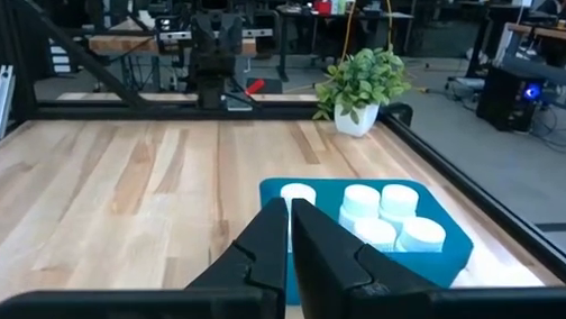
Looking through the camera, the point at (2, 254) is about 0.37 meters away.
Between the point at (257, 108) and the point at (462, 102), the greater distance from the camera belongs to the point at (462, 102).
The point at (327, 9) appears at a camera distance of 3.78 meters.
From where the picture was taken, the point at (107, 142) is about 0.63 meters away.
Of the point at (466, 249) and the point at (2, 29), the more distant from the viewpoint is the point at (2, 29).
